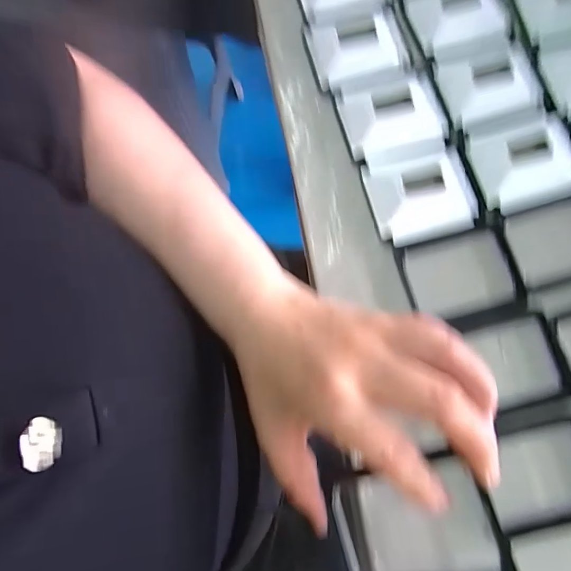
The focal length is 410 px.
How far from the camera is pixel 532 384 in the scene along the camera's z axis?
0.271m

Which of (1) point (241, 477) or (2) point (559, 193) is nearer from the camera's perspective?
(2) point (559, 193)

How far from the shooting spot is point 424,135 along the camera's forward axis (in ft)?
1.050

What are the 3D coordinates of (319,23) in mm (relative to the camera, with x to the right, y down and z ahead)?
(29, -216, 353)

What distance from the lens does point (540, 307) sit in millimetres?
285

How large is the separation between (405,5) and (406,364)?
329 mm

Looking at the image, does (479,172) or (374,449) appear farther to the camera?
(479,172)

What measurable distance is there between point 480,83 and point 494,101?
18 mm

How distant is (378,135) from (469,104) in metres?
0.077

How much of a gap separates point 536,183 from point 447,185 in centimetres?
6.7

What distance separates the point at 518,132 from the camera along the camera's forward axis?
31.2cm

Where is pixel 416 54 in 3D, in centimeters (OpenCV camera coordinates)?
(10.7, -18.8, 34.4)

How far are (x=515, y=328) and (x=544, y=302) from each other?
0.097ft

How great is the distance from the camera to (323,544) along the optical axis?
361 mm

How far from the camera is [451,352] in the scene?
0.573 ft

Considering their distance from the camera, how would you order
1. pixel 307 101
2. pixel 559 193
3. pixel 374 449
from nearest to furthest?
1. pixel 374 449
2. pixel 559 193
3. pixel 307 101

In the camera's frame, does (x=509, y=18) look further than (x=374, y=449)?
Yes

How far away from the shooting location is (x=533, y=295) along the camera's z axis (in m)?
0.288

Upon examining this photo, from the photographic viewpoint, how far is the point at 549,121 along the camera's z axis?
318mm

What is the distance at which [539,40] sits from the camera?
0.346 m

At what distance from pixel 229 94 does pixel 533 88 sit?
1017 millimetres

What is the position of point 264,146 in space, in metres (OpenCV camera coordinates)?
(-0.063, -0.419, 1.275)

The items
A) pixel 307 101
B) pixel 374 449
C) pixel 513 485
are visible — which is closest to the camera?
pixel 374 449
